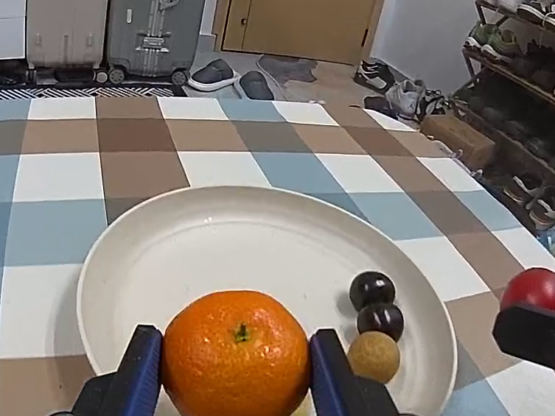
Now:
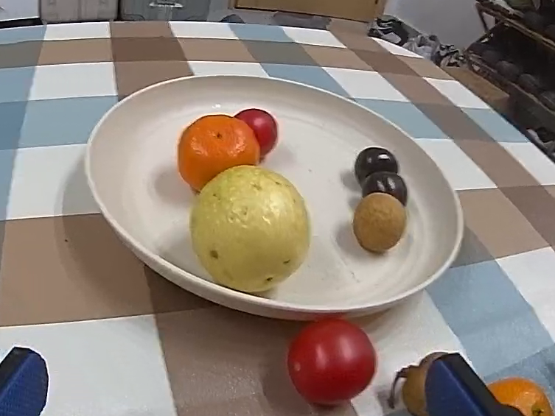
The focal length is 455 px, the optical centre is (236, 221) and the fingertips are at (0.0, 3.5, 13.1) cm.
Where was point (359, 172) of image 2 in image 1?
[355, 298]
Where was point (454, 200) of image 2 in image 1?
[447, 321]
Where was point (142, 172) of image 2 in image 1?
[132, 308]
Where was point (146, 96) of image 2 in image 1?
[138, 214]
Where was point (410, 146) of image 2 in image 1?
[404, 260]
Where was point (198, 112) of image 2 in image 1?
[191, 232]
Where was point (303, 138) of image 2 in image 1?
[297, 254]
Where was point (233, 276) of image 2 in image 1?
out of view
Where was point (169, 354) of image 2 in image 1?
out of view
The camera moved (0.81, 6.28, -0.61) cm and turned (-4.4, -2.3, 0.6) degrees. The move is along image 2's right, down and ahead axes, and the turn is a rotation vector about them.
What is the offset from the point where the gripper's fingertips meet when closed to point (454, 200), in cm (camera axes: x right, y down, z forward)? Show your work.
In image 1: (447, 321)
Lens distortion: too large to triangulate
Depth by eye ≈ 27.0 cm
Right of the camera ≈ 14.1 cm
Down from the camera ≈ -1.4 cm
Offset = (right, down, depth) − fingertips = (14.1, -1.4, 27.0) − (0.0, 3.5, 13.1) = (14.1, -4.9, 13.9) cm
Would closing now pinch that exact spot? no
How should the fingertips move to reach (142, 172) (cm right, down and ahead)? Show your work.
In image 1: (132, 308)
Lens distortion: small
Without the rotation = (132, 308) rotated by (4.4, 2.3, -0.6) degrees = (153, 273)
Parallax in y = 273 − 172 = 101 px
Pixels from centre = 273 − 221 = 52 px
Depth = (focal length × move down − pixels from centre × move ahead) / parallax = (455 × 6.28 − 52 × (-0.61)) / 101 = (2857.4 − (-31.72)) / 101 = 2889.12 / 101 = 28.6 cm
Right of the camera ≈ -6.0 cm
Down from the camera ≈ -3.2 cm
Offset = (right, down, depth) − fingertips = (-6.0, -3.2, 28.6) − (0.0, 3.5, 13.1) = (-6.0, -6.7, 15.5) cm
Would closing now pinch that exact spot? no
